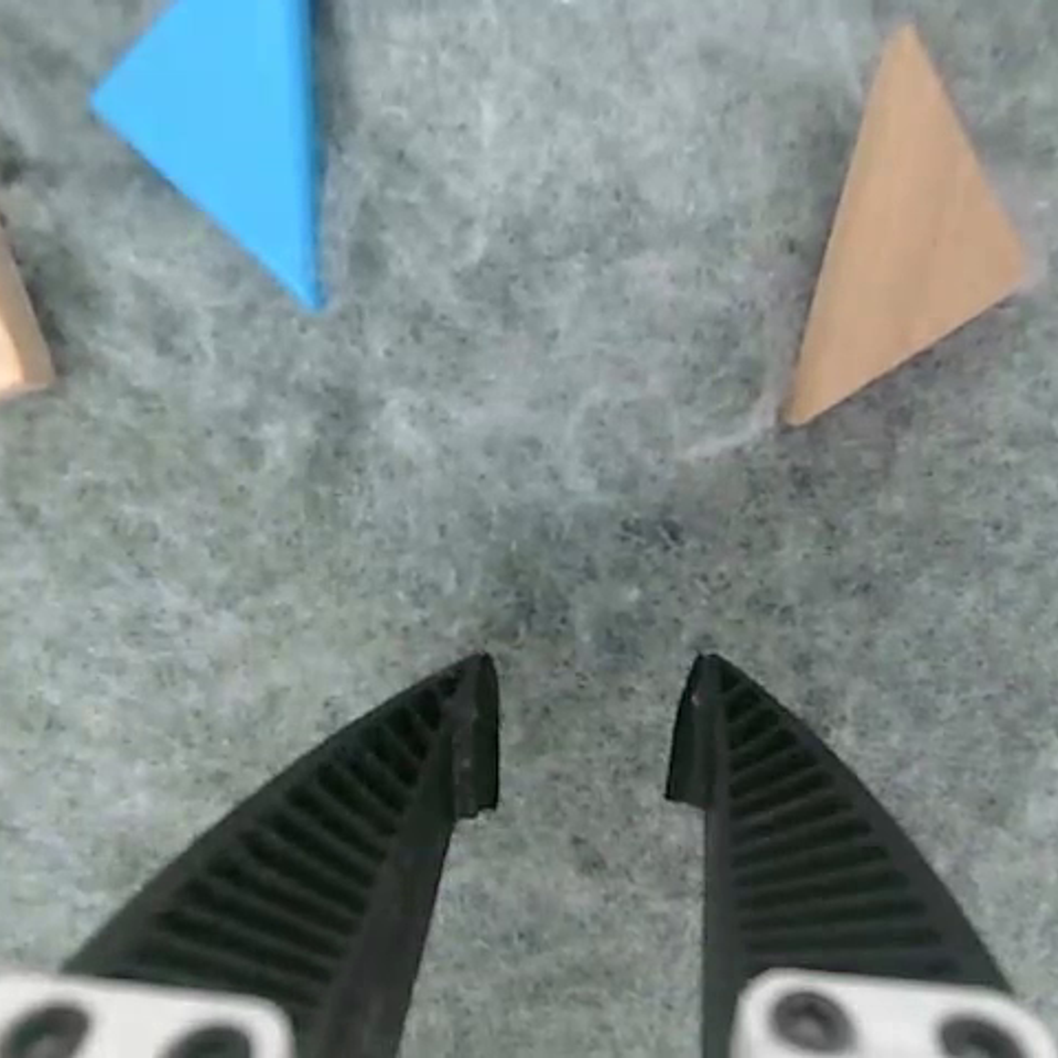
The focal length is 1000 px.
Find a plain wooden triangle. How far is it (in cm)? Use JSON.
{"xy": [904, 232], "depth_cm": 12.2}
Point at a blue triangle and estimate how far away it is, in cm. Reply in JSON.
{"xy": [234, 113], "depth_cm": 11.6}
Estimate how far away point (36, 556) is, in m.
0.129
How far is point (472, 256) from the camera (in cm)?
12.7
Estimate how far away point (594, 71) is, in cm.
12.5
